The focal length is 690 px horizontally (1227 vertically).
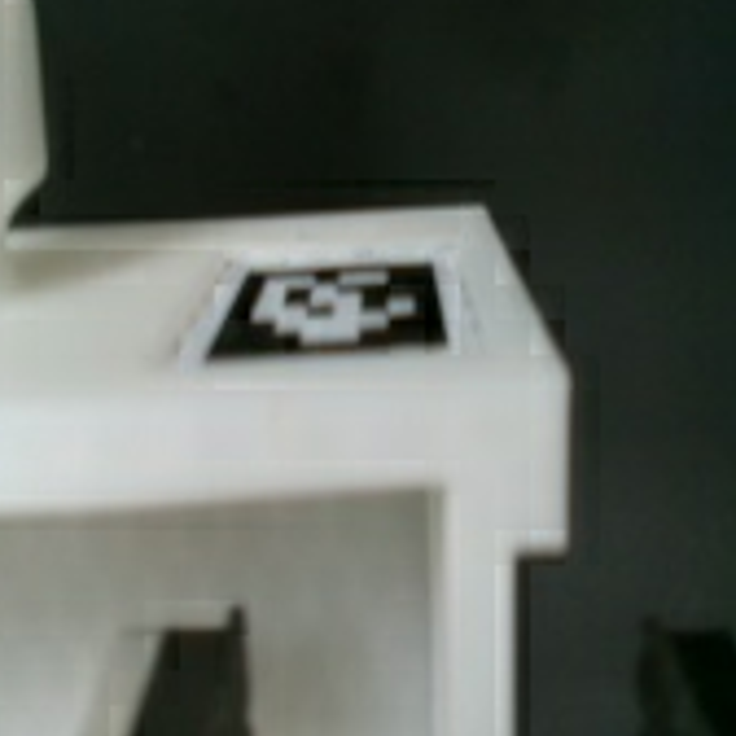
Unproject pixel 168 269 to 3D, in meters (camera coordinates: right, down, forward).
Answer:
(-0.021, -0.006, 0.075)

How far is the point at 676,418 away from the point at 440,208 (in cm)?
5.5

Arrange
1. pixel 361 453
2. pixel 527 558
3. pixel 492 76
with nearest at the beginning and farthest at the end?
1. pixel 361 453
2. pixel 492 76
3. pixel 527 558

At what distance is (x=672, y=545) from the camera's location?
0.145 meters

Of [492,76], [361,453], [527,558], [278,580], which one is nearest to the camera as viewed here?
[361,453]

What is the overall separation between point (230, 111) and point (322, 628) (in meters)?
0.059

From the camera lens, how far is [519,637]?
0.495 feet

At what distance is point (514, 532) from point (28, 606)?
7.0cm

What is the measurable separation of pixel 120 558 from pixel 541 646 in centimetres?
9.4

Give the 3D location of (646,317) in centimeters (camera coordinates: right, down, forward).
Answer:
(5.4, -0.6, 13.4)

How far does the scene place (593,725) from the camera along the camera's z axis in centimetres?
15.6

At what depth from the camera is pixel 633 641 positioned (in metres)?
0.151

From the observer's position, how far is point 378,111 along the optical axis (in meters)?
0.125

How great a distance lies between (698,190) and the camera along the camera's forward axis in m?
0.127

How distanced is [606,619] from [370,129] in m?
0.079

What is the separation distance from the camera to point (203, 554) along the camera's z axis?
91 mm

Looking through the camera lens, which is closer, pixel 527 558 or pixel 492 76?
pixel 492 76

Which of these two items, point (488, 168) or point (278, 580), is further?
point (488, 168)

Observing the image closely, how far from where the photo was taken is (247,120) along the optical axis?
0.125 metres

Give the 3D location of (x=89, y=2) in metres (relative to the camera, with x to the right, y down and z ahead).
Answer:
(-0.048, -0.036, 0.121)

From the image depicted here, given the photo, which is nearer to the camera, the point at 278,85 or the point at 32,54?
the point at 32,54

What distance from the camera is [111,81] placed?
12.4 cm

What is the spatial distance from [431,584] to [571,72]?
63mm
